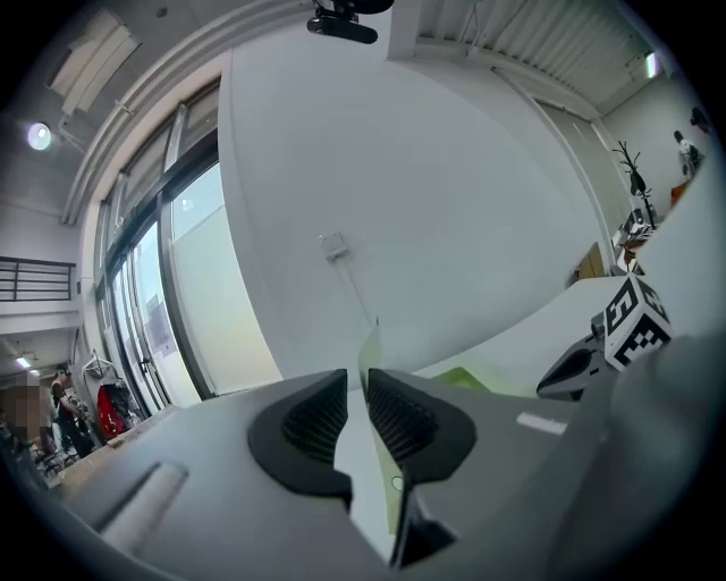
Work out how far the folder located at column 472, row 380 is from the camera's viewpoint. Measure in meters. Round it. 0.28 meters
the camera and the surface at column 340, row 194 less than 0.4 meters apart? no
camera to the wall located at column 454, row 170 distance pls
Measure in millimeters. 586 millimeters
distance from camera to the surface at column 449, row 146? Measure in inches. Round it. 23 inches
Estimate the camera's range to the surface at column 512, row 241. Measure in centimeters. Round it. 57 centimeters
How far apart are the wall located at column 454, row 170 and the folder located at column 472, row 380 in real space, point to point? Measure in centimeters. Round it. 76 centimeters
